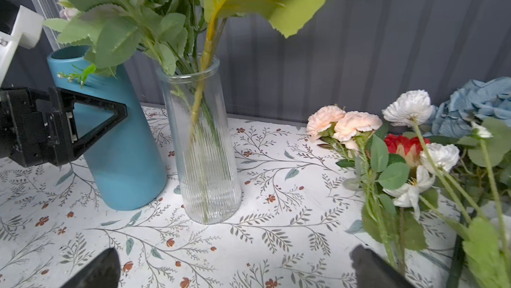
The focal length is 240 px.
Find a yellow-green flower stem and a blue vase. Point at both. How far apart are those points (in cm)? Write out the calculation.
Yellow-green flower stem: at (482, 143), depth ~ 27.6 cm
Blue vase: at (125, 162), depth ~ 31.6 cm
Difference across the image ~ 43.6 cm
Depth difference = 31.6 - 27.6 = 4.0 cm
Distance = sqrt(difference across the image**2 + depth difference**2) = sqrt(43.6**2 + 4.0**2) = 43.8 cm
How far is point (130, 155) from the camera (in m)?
0.318
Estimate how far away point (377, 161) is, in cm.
32.2
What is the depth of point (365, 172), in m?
0.330
